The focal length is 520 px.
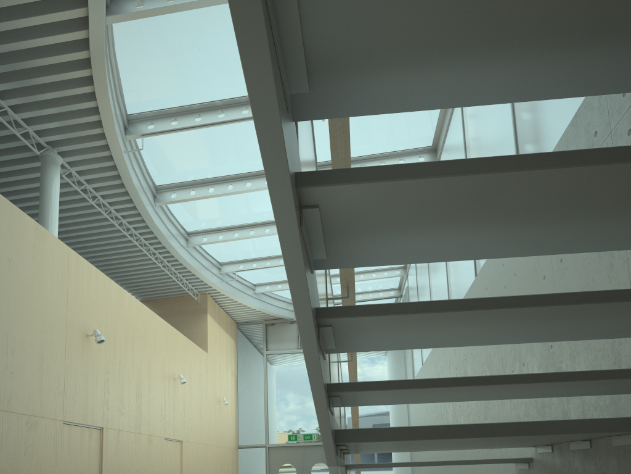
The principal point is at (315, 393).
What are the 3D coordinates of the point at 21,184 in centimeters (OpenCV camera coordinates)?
(-389, -276, 693)

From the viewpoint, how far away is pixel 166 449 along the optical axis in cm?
914

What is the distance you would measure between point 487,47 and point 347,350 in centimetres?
117

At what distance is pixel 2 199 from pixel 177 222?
4634mm

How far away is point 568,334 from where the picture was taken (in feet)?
6.27

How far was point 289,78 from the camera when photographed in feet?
3.39

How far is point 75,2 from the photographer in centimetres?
443

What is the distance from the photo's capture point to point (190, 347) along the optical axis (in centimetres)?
1066

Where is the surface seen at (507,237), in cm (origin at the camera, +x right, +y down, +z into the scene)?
(53, -43, 144)

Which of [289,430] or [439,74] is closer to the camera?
[439,74]

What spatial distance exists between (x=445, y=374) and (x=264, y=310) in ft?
22.3

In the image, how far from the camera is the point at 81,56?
16.2 ft

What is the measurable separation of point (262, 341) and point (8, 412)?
33.4 feet

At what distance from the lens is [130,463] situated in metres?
7.61

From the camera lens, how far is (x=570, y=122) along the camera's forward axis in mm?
3228

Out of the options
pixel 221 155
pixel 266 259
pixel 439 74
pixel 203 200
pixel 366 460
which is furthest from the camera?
pixel 366 460

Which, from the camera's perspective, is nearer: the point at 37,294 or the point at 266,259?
the point at 37,294

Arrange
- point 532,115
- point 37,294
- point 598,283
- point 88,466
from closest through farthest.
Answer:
point 598,283
point 532,115
point 37,294
point 88,466

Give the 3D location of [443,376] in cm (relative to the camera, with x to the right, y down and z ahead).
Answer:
(203, -28, 830)

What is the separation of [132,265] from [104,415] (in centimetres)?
435

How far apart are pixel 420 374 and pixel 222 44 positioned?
723 centimetres

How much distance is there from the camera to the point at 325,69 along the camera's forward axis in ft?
3.35

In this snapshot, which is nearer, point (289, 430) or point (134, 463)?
point (134, 463)
